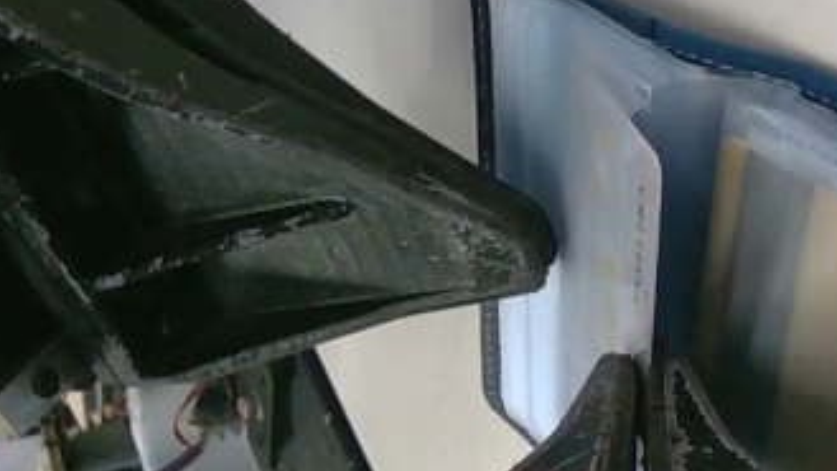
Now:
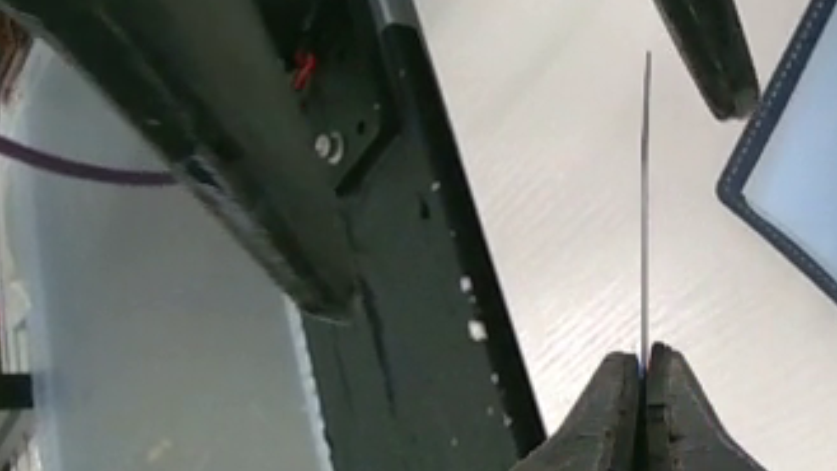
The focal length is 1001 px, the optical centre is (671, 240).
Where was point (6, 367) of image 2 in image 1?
out of view
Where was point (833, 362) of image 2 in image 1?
out of view
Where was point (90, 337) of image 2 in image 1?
out of view
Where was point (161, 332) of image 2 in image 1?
out of view
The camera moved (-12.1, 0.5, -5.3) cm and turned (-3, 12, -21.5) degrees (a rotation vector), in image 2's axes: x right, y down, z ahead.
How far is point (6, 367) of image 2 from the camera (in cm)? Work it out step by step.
In image 1: out of view, so can't triangulate
Depth ~ 79.5 cm
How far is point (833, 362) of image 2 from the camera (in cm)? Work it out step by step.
In image 1: out of view, so can't triangulate
Depth ~ 25.8 cm
